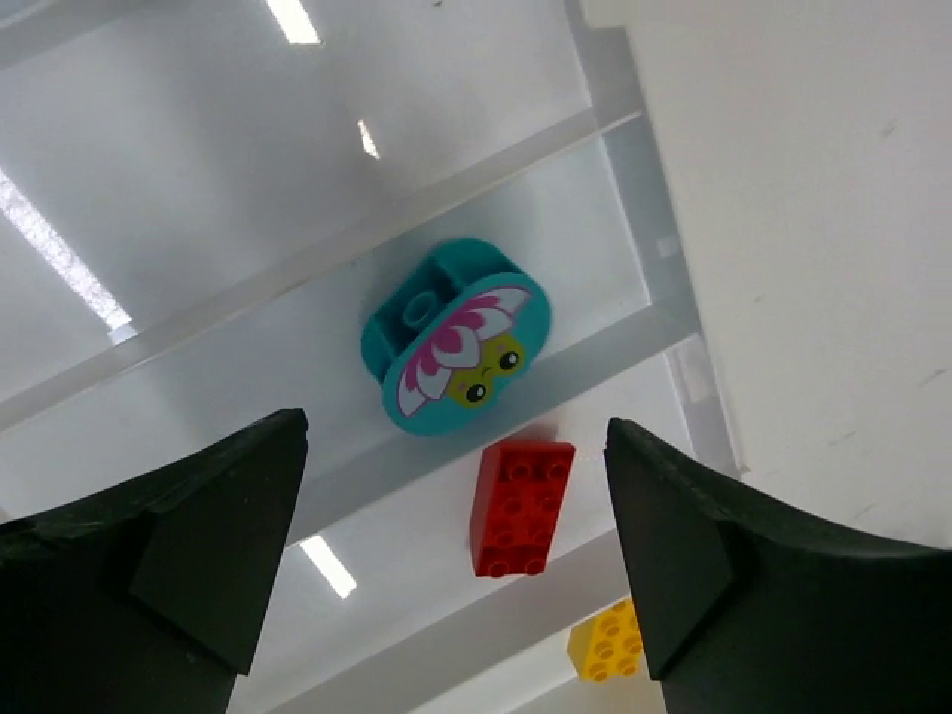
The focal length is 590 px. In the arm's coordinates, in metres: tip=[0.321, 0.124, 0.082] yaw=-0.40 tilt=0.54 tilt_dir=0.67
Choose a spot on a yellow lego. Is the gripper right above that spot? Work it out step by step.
Yellow lego: at (610, 641)
Spot straight below the gripper: (424, 370)
Gap right in the image ~ 0.092 m
Gap up in the image ~ -0.167 m
Image right, in the arm's axes = (cos(yaw), sin(yaw)) = (cos(-0.40), sin(-0.40)) = (0.921, -0.389)
Image up, in the arm's axes = (-sin(yaw), cos(yaw)) = (0.389, 0.921)
Move = gap right * image right + gap up * image up = 0.092 * (0.921, -0.389) + (-0.167) * (0.389, 0.921) = (0.020, -0.190) m
Goal = tip + move = (0.321, 0.124) + (0.020, -0.190) = (0.341, -0.066) m
Distance to move = sqrt(0.020**2 + (-0.190)**2) = 0.191 m
Lined up (within 0.02 m)? 0.191 >= 0.02, so no
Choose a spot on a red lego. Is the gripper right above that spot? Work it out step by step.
Red lego: at (519, 507)
Spot straight below the gripper: (424, 370)
Gap right in the image ~ 0.040 m
Gap up in the image ~ -0.071 m
Image right, in the arm's axes = (cos(yaw), sin(yaw)) = (cos(-0.40), sin(-0.40)) = (0.921, -0.389)
Image up, in the arm's axes = (-sin(yaw), cos(yaw)) = (0.389, 0.921)
Move = gap right * image right + gap up * image up = 0.040 * (0.921, -0.389) + (-0.071) * (0.389, 0.921) = (0.009, -0.081) m
Goal = tip + move = (0.321, 0.124) + (0.009, -0.081) = (0.330, 0.043) m
Distance to move = sqrt(0.009**2 + (-0.081)**2) = 0.081 m
Lined up (within 0.02 m)? 0.081 >= 0.02, so no
